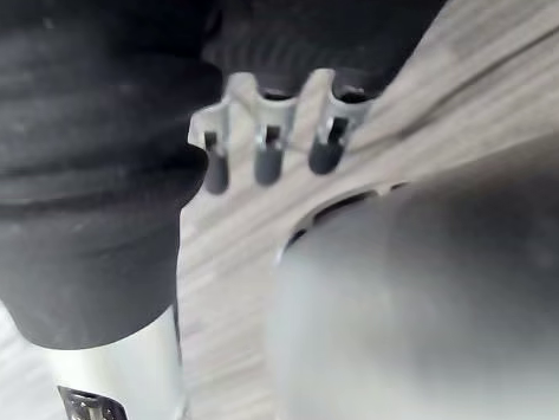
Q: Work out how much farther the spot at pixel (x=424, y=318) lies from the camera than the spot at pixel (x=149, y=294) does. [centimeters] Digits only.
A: 5.5
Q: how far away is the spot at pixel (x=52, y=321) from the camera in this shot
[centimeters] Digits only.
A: 6.0
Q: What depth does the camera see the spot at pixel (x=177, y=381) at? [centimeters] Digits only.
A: 8.0
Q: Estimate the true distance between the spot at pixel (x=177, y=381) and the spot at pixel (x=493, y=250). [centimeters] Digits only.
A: 9.1
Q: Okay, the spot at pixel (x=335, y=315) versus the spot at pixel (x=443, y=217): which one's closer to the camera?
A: spot at pixel (x=443, y=217)
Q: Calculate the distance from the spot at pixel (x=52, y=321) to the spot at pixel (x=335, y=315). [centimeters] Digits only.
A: 9.4
